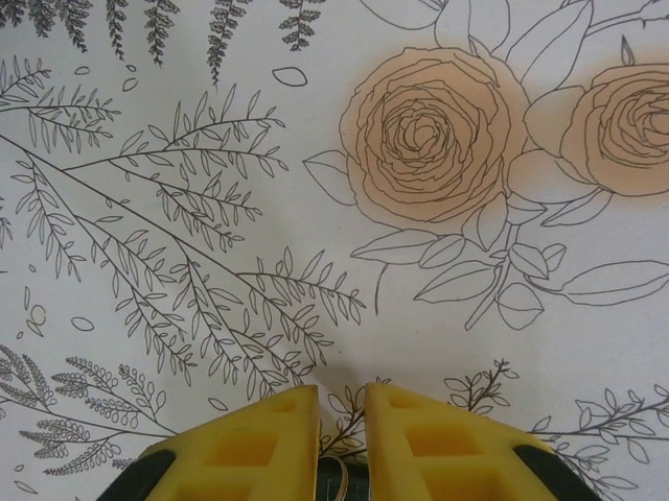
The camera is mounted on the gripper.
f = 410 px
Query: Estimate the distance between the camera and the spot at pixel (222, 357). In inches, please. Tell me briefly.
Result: The camera is 4.1 inches from the spot at pixel (222, 357).
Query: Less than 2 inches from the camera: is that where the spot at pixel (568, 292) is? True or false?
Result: False
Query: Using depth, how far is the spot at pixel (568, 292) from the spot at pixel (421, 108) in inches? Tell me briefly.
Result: It comes to 2.0 inches.
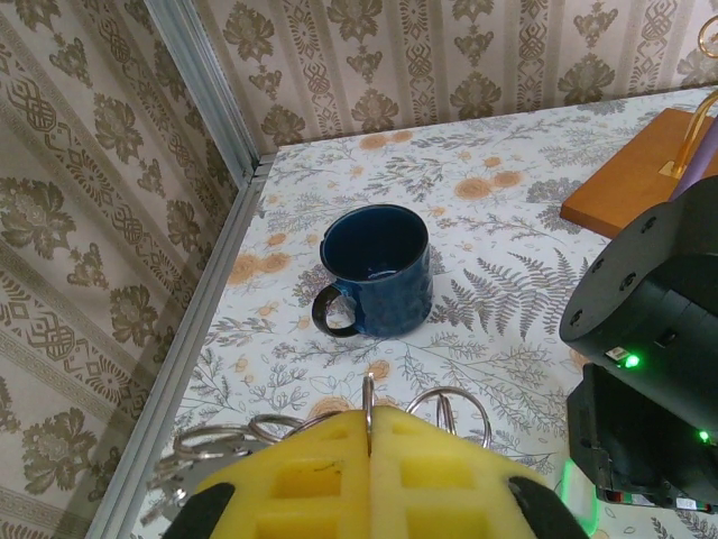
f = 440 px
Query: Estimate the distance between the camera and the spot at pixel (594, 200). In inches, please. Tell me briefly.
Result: The camera is 16.9 inches from the spot at pixel (594, 200).
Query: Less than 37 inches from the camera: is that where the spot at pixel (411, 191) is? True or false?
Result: True
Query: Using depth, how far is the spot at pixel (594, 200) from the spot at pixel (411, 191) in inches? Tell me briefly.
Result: It comes to 7.8 inches.
